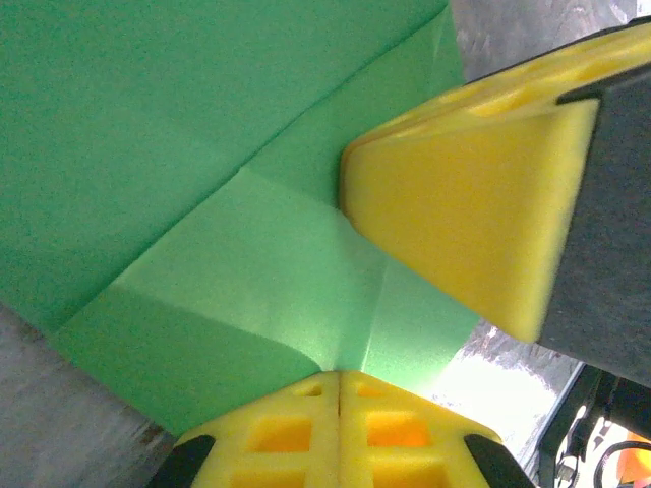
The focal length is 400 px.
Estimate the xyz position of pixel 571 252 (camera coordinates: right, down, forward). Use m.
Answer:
(0.033, 0.001, 0.054)

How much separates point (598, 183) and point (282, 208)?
47 millimetres

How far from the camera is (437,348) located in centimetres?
12.1

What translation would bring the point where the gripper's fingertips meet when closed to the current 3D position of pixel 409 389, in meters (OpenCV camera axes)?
(0.022, 0.007, 0.023)

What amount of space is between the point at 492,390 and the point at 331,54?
154 mm

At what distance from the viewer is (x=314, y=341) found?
84 mm

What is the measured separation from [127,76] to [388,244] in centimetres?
4.7

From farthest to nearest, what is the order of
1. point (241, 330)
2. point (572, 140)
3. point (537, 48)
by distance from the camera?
1. point (537, 48)
2. point (241, 330)
3. point (572, 140)

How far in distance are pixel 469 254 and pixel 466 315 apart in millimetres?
76

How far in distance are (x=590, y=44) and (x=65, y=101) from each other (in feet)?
0.299

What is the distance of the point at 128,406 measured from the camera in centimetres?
6.1

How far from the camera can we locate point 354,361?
0.313 ft

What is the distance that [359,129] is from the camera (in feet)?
0.259

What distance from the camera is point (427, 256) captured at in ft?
0.216

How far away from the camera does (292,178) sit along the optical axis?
7.1 cm

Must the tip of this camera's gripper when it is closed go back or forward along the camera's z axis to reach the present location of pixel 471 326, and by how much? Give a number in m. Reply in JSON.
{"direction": "forward", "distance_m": 0.041}

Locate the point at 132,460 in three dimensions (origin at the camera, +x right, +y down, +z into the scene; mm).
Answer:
(-32, 35, 64)

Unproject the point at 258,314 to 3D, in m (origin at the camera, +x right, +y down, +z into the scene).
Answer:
(-0.013, 0.013, 0.072)

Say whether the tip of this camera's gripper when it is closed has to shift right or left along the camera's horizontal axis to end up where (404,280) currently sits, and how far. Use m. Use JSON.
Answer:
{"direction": "right", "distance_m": 0.017}

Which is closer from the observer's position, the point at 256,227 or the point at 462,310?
the point at 256,227

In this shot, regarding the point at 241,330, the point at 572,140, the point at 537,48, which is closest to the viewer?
the point at 572,140

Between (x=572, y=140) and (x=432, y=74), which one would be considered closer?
(x=572, y=140)

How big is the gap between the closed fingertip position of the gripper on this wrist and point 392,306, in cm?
2.5

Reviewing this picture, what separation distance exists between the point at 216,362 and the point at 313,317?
2.2 cm

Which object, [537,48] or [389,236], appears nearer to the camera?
[389,236]

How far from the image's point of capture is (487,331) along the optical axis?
0.148m

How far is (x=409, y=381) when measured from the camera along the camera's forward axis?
0.115 meters
